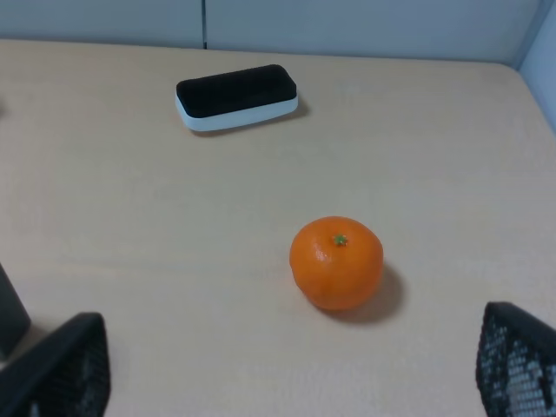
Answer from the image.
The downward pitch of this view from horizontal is 49 degrees.
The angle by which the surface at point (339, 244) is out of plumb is 84 degrees.
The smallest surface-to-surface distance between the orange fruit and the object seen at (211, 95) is 18 cm.
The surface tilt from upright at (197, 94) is 84 degrees.
